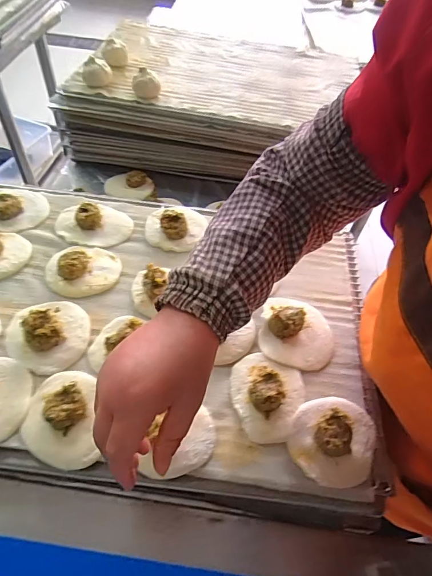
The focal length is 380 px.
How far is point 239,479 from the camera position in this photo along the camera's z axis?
38.8 centimetres

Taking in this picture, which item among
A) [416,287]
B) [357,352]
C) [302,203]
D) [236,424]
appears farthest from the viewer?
[357,352]

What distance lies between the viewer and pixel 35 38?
1298 mm

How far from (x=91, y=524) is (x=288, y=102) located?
0.807 meters

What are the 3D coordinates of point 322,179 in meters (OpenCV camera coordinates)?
(0.091, -0.093, 0.327)

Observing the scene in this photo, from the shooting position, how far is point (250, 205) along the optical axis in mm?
340

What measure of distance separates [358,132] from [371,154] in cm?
1.9

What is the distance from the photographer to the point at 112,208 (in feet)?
1.999

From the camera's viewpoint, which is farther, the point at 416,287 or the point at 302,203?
the point at 302,203

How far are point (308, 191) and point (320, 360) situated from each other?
0.220 meters

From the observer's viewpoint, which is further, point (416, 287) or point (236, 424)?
point (236, 424)

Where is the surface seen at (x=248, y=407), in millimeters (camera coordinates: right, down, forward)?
(35, 131, 421)

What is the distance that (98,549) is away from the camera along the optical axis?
0.377 meters

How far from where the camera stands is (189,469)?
385 mm

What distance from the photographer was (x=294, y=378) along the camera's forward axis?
44.8 centimetres

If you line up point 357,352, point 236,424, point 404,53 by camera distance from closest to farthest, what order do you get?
1. point 404,53
2. point 236,424
3. point 357,352

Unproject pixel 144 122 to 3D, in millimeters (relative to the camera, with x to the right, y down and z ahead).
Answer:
(-142, -329, 762)

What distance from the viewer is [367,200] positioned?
33.6 cm

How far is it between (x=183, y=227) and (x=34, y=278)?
0.216 meters

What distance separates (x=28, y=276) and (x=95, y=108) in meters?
0.419

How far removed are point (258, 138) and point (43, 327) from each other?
53.2 cm

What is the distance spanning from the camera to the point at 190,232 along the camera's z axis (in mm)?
585

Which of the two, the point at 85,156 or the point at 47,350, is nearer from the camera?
the point at 47,350
